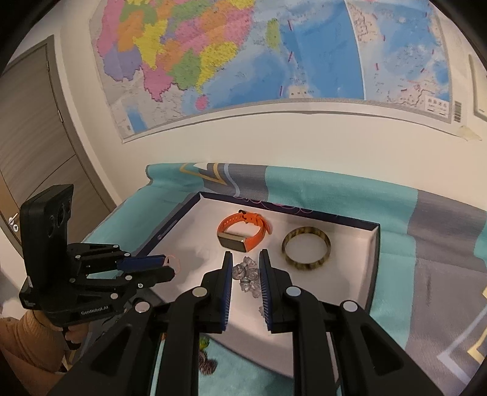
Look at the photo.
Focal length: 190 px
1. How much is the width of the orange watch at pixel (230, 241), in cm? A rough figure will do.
7 centimeters
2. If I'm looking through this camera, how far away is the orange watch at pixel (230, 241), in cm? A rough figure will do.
24 centimeters
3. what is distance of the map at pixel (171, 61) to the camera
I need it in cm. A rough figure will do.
26 centimeters
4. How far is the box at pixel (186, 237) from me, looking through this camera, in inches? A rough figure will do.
12 inches
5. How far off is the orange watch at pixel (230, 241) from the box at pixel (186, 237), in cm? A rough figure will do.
9 centimeters
